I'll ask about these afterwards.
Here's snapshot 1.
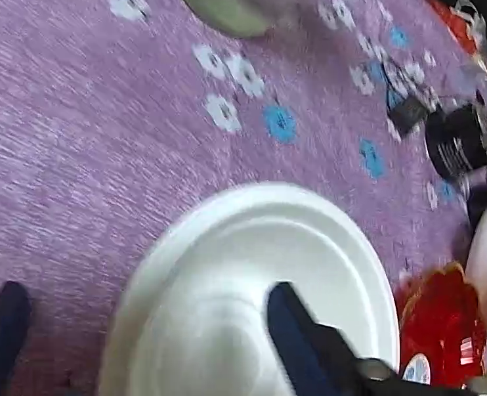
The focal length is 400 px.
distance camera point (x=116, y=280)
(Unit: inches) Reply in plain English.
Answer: Judging by eye, point (x=116, y=280) is 5.5 in from the camera.
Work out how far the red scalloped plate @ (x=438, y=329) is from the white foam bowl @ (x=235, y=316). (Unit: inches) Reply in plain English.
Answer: The estimated distance from the white foam bowl @ (x=235, y=316) to the red scalloped plate @ (x=438, y=329) is 7.3 in.
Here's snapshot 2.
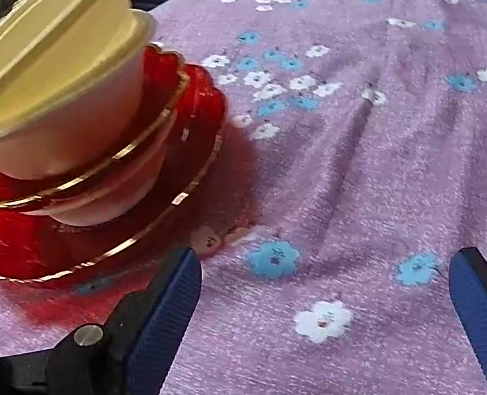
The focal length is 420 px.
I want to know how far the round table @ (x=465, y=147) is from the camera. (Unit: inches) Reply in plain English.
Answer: The distance from the camera to the round table @ (x=465, y=147) comes out to 9.3 in.
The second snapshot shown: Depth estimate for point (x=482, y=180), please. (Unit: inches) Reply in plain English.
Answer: From where the picture was taken, point (x=482, y=180) is about 8.5 in away.
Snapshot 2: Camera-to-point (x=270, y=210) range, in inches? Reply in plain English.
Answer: The range from the camera to point (x=270, y=210) is 9.3 in.
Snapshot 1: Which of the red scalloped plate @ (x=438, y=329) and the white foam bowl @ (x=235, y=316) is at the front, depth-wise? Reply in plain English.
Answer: For the red scalloped plate @ (x=438, y=329) versus the white foam bowl @ (x=235, y=316), closer to the camera is the white foam bowl.
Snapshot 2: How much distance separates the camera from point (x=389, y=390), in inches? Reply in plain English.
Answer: Point (x=389, y=390) sits 6.2 in from the camera.
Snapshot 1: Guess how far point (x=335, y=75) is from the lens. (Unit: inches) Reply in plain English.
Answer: The camera sees point (x=335, y=75) at a depth of 10.5 in.
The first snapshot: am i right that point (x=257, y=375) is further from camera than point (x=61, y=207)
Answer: Yes
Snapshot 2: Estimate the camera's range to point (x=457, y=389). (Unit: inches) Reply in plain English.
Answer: The camera sees point (x=457, y=389) at a depth of 5.8 in.
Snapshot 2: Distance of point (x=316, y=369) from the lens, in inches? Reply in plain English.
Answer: The estimated depth of point (x=316, y=369) from the camera is 6.8 in.
